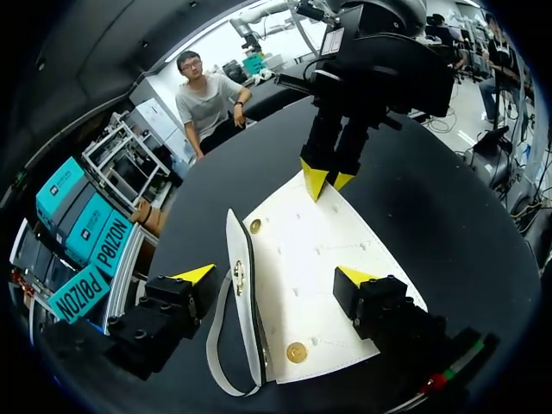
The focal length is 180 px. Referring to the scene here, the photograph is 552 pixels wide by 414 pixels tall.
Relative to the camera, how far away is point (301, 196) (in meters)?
0.20

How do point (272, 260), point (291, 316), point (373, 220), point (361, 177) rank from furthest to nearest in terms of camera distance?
point (361, 177) → point (373, 220) → point (272, 260) → point (291, 316)

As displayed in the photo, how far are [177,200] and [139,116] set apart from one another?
3.80m

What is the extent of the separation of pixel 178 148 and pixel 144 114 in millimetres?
1205

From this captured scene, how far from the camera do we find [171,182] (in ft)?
10.63

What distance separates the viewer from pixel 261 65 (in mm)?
3297

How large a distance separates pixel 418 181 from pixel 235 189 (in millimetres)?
346

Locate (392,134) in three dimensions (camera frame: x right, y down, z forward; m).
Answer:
(0.206, -0.125, 0.259)

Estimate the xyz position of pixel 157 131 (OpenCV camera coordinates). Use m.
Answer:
(-2.519, -1.571, 3.064)

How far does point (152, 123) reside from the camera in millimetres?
2968

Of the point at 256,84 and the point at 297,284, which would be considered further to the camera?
the point at 256,84

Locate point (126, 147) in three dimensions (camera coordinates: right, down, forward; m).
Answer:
(-2.829, -1.103, 2.464)

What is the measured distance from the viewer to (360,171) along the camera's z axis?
0.816ft

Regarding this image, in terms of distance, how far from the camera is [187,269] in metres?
0.30

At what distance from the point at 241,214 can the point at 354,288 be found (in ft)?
0.88

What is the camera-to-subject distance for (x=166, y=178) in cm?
323.1

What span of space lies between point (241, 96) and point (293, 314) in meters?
1.32

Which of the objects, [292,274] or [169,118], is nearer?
[292,274]

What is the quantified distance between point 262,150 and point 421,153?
0.36 metres

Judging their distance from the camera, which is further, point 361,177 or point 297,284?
point 361,177

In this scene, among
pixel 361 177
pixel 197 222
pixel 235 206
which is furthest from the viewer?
pixel 197 222

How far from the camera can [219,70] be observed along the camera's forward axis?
347.1cm

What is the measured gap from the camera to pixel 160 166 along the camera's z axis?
3.06 metres
